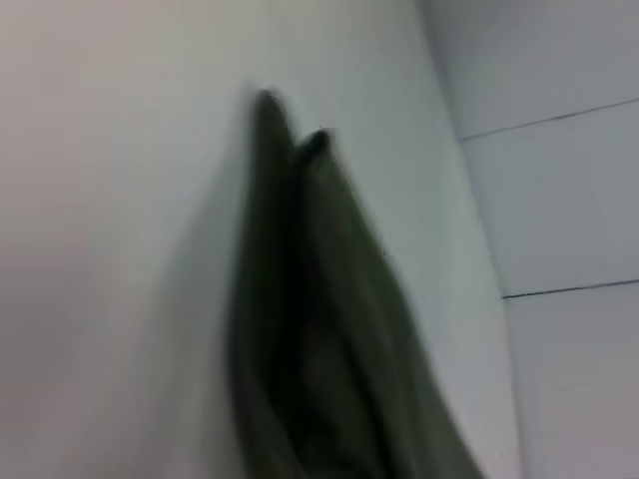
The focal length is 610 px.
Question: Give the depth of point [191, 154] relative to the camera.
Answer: 21.9 centimetres

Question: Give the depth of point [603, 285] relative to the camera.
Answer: 114.3 centimetres

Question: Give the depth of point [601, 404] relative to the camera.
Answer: 100.4 centimetres

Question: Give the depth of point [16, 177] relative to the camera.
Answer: 14.4 centimetres

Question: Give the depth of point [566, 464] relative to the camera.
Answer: 96.2 centimetres

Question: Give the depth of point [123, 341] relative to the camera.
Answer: 16.7 centimetres

